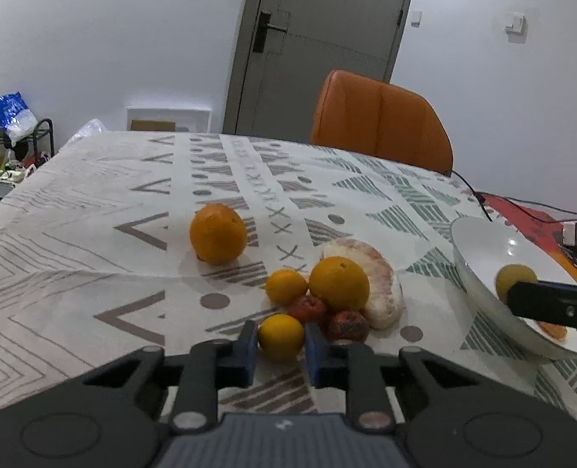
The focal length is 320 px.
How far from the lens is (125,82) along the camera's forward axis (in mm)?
1343

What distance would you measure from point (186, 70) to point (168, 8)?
1.217 ft

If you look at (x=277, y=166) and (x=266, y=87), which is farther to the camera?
(x=266, y=87)

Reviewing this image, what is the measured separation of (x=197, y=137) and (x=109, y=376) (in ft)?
1.445

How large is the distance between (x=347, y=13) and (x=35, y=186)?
172.1 cm

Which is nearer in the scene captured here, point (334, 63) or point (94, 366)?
point (94, 366)

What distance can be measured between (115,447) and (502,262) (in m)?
0.383

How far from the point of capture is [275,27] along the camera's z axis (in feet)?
4.484

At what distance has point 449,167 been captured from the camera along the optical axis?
0.843m

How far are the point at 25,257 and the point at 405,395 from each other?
9.65 inches

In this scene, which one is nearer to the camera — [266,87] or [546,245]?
[546,245]

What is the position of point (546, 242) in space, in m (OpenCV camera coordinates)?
(0.516, 0.008, 0.475)

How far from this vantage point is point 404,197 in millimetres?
410

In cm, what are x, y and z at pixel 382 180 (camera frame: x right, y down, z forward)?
(13.6, -7.9, 44.3)

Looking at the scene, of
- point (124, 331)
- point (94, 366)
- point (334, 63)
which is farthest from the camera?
point (334, 63)

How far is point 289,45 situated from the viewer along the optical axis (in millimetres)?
1440

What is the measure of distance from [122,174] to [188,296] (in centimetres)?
20.1

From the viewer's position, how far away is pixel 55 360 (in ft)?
0.389

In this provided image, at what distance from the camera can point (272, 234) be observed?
0.850 feet

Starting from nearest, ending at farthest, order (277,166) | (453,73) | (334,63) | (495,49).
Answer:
(277,166) → (495,49) → (453,73) → (334,63)

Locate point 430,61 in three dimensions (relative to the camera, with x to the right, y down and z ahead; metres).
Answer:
(0.708, -0.874, 1.293)

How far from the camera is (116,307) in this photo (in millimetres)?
162

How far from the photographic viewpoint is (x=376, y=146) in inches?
33.15
